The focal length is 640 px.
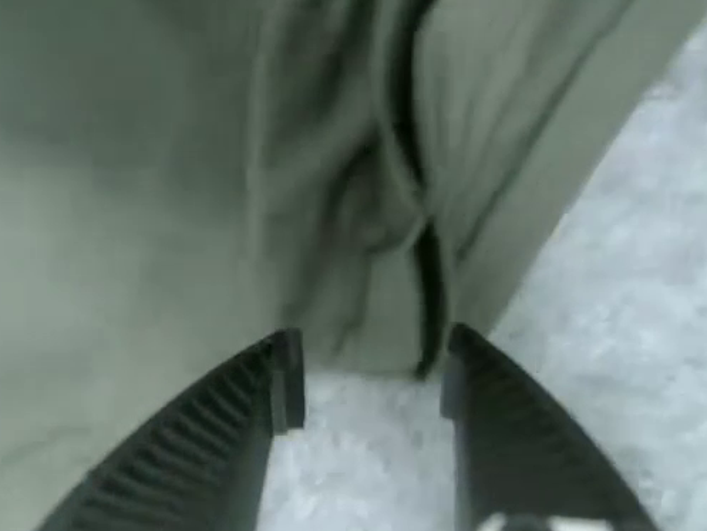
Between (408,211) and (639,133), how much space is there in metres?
0.061

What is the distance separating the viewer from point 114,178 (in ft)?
0.535

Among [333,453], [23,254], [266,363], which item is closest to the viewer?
[266,363]

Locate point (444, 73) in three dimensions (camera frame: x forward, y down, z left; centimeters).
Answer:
(13.5, -4.1, -1.9)

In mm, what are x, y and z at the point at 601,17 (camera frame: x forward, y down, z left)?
(134, -52, -52)

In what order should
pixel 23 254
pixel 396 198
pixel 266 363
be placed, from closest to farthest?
1. pixel 266 363
2. pixel 396 198
3. pixel 23 254

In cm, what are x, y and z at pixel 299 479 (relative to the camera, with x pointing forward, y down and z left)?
(20.0, 6.5, 1.7)

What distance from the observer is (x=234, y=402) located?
11.0 cm

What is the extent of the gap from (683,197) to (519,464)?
10.4 centimetres

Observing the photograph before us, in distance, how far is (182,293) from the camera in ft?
0.576

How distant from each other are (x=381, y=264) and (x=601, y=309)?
0.213ft

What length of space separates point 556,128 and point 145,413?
138 millimetres

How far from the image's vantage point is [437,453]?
0.196 meters

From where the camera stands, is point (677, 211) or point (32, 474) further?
point (32, 474)

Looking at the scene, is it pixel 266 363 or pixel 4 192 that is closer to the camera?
pixel 266 363

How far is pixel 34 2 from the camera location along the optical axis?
14.1 centimetres

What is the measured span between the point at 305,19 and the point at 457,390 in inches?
3.28

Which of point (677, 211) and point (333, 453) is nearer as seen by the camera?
point (677, 211)

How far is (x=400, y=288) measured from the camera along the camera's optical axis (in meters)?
0.157

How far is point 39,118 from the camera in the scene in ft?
0.515

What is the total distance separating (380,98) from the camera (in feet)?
0.457

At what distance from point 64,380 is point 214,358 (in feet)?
0.148

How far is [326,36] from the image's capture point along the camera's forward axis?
138 millimetres
